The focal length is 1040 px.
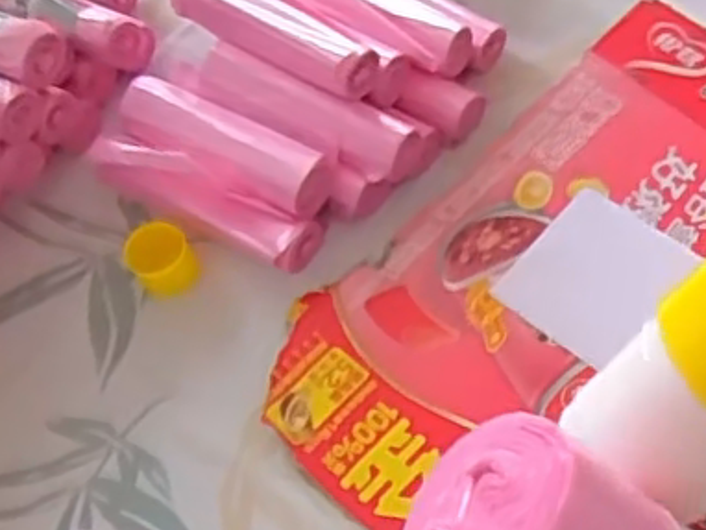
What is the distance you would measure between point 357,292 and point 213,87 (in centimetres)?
13.1

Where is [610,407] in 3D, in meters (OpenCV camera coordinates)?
(0.041, 0.023, 0.161)

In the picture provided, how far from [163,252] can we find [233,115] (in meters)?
0.079

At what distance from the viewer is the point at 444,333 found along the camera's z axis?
0.503 m

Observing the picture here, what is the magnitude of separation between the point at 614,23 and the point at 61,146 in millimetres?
307

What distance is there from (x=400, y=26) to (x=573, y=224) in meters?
0.137

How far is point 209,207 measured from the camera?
0.529 m

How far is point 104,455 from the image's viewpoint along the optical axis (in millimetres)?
503

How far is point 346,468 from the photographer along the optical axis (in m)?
0.476

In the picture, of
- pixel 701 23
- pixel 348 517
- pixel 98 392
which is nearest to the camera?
pixel 348 517

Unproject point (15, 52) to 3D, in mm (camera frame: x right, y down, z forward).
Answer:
(-161, -102, 535)

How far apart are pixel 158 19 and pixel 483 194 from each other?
234 millimetres

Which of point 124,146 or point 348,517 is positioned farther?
point 124,146

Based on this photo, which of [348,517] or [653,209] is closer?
[348,517]

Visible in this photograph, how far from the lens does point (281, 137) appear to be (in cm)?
52.8

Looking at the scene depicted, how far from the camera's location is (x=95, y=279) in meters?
0.546

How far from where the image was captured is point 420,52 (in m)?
0.542

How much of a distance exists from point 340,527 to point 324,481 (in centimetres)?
2.3

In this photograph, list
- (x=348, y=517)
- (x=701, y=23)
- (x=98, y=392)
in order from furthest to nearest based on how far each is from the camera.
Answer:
(x=701, y=23) → (x=98, y=392) → (x=348, y=517)

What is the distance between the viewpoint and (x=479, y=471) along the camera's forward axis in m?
0.134

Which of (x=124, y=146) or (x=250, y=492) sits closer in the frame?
(x=250, y=492)

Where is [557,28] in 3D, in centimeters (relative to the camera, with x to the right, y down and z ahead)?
(11.6, -13.3, 58.8)

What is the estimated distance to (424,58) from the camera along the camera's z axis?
54.3 centimetres
